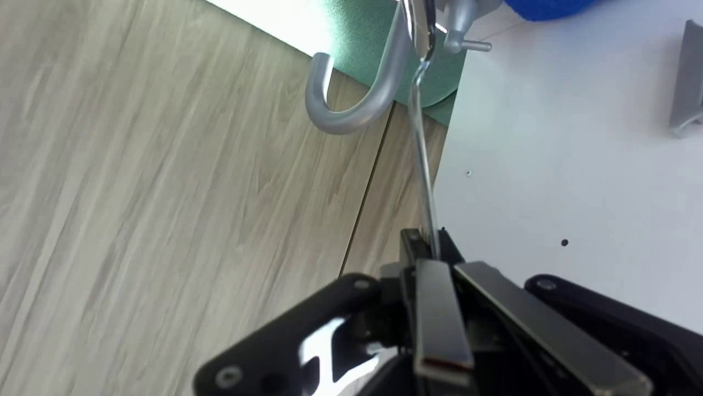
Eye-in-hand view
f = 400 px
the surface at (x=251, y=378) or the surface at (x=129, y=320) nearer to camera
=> the surface at (x=251, y=378)
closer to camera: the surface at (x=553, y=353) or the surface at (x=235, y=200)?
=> the surface at (x=553, y=353)
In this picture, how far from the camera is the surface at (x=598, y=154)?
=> about 0.301 meters
